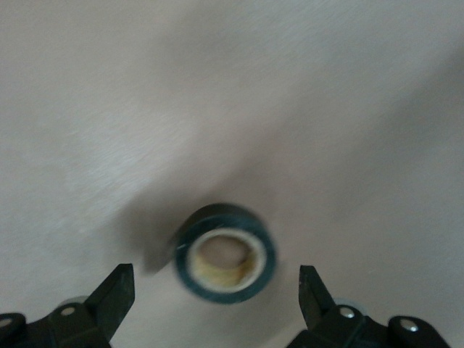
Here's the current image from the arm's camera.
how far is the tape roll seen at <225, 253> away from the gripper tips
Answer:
around 2.0 cm
